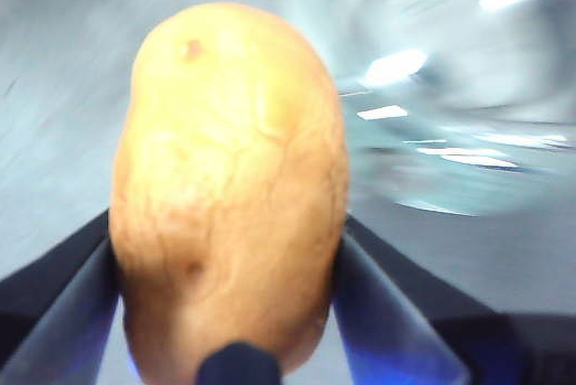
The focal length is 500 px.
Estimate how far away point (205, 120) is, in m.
0.090
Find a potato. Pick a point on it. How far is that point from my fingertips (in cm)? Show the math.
Where the fingertips would meet: at (231, 215), depth ≈ 13.4 cm
Potato: at (231, 171), depth ≈ 8.6 cm
Ahead = object depth − fingertip depth = 8.6 − 13.4 = -4.8 cm
Right of the fingertips ≈ 0.0 cm
Down from the fingertips ≈ -1.7 cm
Distance = √(ahead² + right² + down²) = √((-4.8)² + 0.0² + (-1.7)²) = 5.1 cm
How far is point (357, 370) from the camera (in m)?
0.106
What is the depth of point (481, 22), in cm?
31.9
